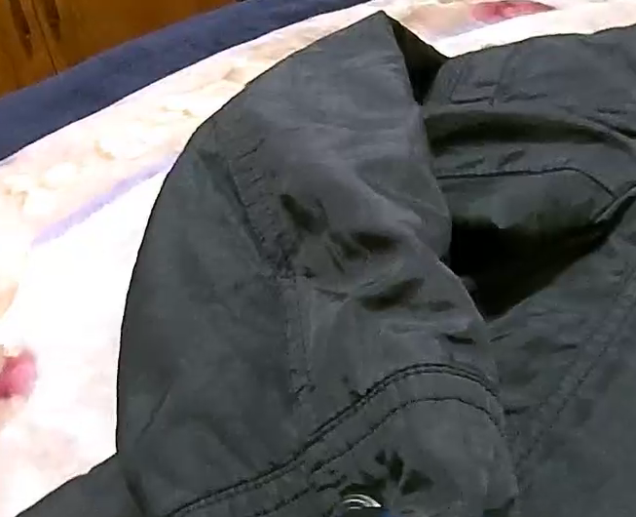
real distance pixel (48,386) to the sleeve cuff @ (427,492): 16.8 centimetres.
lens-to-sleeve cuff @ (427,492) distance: 11.3 centimetres.
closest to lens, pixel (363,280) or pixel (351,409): Pixel (351,409).
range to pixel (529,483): 14.4 centimetres.
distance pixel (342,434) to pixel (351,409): 0.6 centimetres.
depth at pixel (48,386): 22.2 centimetres.
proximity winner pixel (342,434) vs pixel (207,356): Pixel (342,434).
